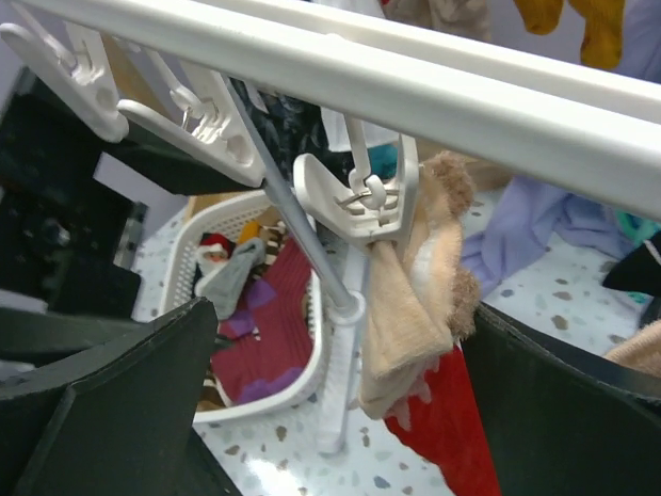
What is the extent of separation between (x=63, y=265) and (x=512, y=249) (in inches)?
19.89

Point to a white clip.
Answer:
(355, 197)

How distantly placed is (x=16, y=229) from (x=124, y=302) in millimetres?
65

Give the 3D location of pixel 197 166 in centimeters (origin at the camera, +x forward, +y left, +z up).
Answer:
(23.3, 7.3, 4.5)

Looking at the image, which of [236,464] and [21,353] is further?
[236,464]

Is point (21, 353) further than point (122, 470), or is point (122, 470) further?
point (21, 353)

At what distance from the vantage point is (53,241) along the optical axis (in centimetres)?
22.4

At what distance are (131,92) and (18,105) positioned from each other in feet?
1.63

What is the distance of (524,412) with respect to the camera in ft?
0.31

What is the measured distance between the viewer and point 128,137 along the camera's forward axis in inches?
8.76

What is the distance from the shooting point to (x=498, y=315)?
0.12m

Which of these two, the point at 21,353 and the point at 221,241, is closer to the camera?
the point at 21,353

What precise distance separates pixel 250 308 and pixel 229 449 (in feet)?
0.63

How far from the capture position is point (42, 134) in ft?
0.69

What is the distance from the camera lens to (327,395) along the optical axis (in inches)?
20.74

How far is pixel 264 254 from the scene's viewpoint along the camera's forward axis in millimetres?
666

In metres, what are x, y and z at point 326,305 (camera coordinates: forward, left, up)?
(0.599, 0.005, -0.082)

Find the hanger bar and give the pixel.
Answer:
(415,88)

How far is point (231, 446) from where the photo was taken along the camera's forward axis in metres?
0.54
